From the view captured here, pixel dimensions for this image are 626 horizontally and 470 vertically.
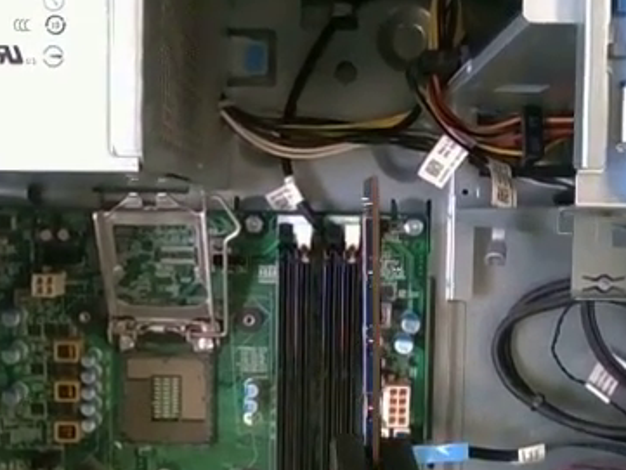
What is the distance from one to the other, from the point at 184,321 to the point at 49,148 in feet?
0.501

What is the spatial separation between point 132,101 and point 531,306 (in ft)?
0.714

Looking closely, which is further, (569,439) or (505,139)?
(569,439)

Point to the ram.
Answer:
(371,311)

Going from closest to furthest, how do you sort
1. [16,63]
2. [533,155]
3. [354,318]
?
[16,63] → [533,155] → [354,318]

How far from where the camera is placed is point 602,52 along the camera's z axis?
0.525ft

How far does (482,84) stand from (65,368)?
22.0cm

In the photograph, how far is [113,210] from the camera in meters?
0.288

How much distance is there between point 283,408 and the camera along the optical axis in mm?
309

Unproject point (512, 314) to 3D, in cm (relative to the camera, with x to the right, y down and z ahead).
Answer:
(9.3, 3.7, 31.8)

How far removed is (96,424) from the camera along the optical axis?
31.4cm

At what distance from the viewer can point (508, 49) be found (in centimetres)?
19.2

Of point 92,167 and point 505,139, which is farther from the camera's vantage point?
point 505,139

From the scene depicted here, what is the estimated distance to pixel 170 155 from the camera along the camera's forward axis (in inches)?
7.82

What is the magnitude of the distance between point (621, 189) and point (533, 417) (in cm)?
19.1

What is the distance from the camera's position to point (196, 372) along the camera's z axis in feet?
1.022

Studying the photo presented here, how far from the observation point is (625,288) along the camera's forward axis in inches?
10.52

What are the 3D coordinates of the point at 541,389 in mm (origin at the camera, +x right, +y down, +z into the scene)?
(110, 74, 327)
